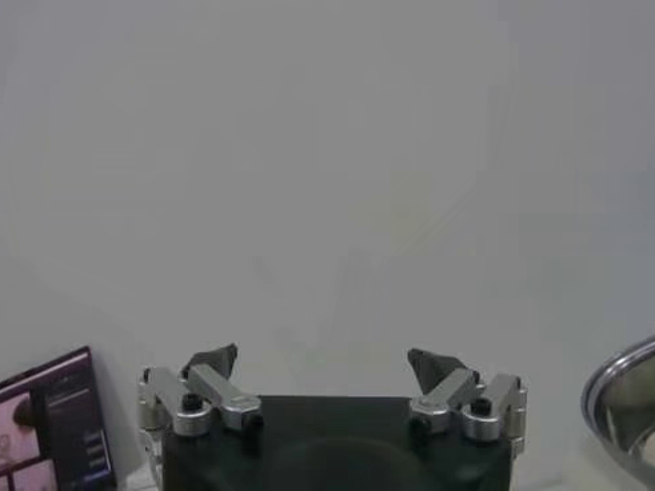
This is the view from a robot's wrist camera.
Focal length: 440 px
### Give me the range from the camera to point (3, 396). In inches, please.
31.7 inches.

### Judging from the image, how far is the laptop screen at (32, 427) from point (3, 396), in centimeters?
9.1 centimeters.

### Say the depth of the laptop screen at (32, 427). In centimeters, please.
78.1 centimeters.

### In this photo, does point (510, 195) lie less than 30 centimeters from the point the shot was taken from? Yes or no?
No.

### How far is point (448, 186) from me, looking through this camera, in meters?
0.656 meters.

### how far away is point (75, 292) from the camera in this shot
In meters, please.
0.793 meters.

